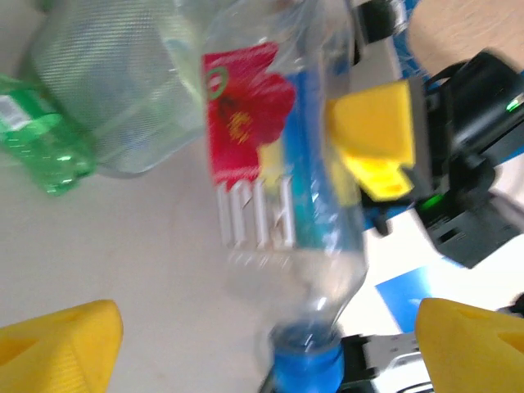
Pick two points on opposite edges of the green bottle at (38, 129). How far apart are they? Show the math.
Actual span ~ 5.9 cm
Endpoints: (12, 155), (57, 112)
Span in the image = sqrt((57 - 12)**2 + (155 - 112)**2) = 62 px
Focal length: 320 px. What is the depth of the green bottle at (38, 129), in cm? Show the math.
Depth = focal length * actual span / span in the image = 320 * 5.9 / 62 = 30.5 cm
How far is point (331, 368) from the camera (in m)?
0.14
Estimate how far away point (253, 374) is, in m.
0.46
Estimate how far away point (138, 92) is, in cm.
34.5
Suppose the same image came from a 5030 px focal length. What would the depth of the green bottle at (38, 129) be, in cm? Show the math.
Depth = focal length * actual span / span in the image = 5030 * 5.9 / 62 = 478.7 cm
